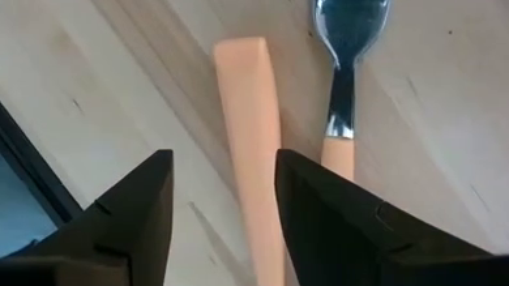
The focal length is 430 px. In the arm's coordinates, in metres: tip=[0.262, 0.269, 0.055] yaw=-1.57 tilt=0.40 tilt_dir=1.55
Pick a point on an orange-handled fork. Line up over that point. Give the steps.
Orange-handled fork: pixel (341, 63)
Where the gripper would land: (278, 111)
Error right in the picture ~ 0.019 m
Error up in the picture ~ 0.018 m
Picture right, in the arm's axes = (cos(yaw), sin(yaw)) = (cos(-1.57), sin(-1.57)) = (0.001, -1.000)
Picture up, in the arm's axes = (-sin(yaw), cos(yaw)) = (1.000, 0.001)
Move = error right * picture right + error up * picture up = 0.019 * (0.001, -1.000) + 0.018 * (1.000, 0.001) = (0.018, -0.019) m
Goal = tip + move = (0.262, 0.269) + (0.018, -0.019) = (0.280, 0.250) m
Distance to move = sqrt(0.018**2 + (-0.019)**2) = 0.026 m
Already lined up (within 0.02 m)? 0.026 >= 0.02, so no
